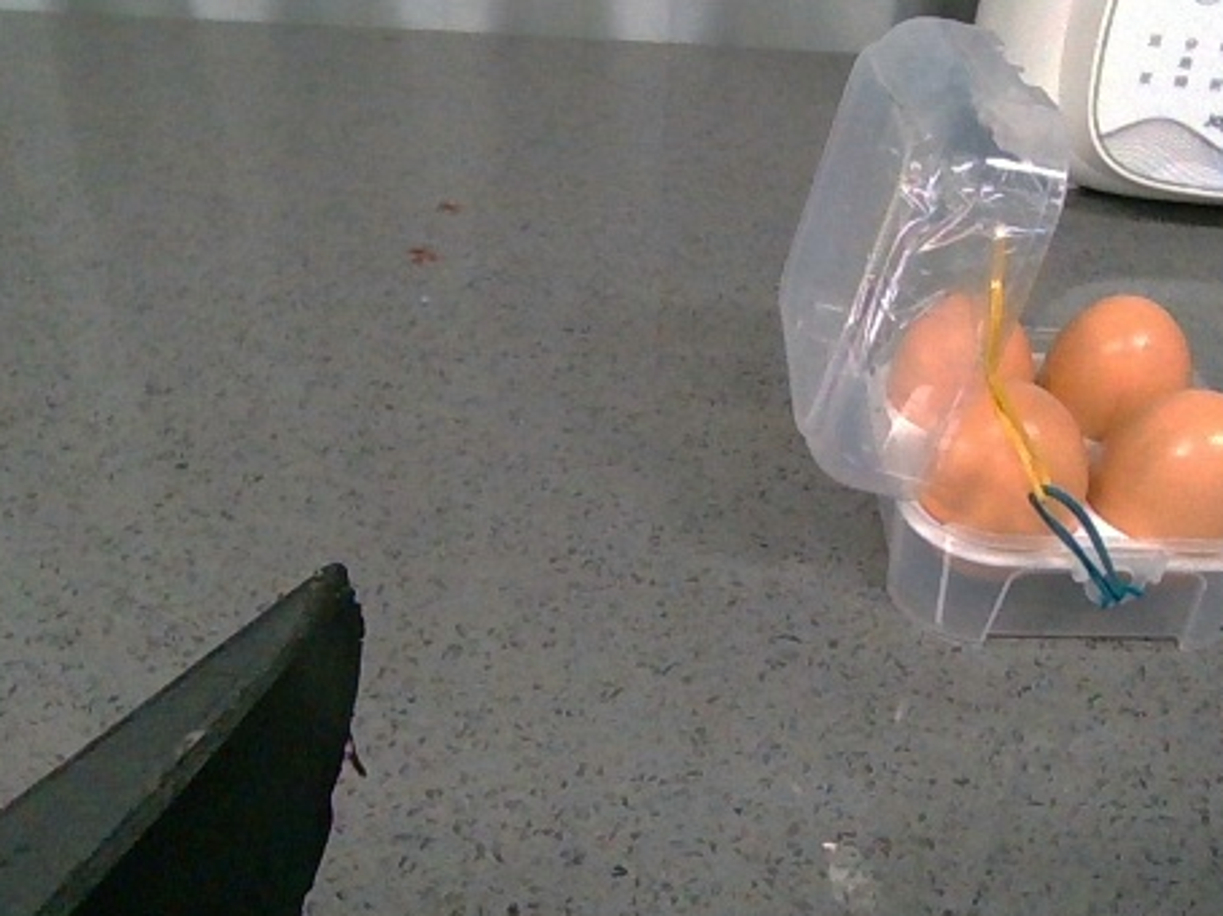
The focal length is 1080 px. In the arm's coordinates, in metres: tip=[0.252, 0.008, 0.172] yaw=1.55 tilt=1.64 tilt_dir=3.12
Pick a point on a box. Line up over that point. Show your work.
Box: at (1202, 585)
Spot straight below the gripper: below the image
Gap right in the image ≈ 0.113 m
Gap up in the image ≈ 0.126 m
Image right, in the arm's axes = (cos(yaw), sin(yaw)) = (cos(1.55), sin(1.55)) = (0.021, 1.000)
Image up, in the arm's axes = (-sin(yaw), cos(yaw)) = (-1.000, 0.021)
Move = gap right × image right + gap up × image up = 0.113 × (0.021, 1.000) + 0.126 × (-1.000, 0.021) = (-0.124, 0.116) m
Target = tip + move = (0.252, 0.008) + (-0.124, 0.116) = (0.128, 0.124) m
Length of the move = √((-0.124)² + 0.116²) = 0.170 m
Lined up to begin with (within 0.02 m)? 0.170 ≥ 0.02, so no
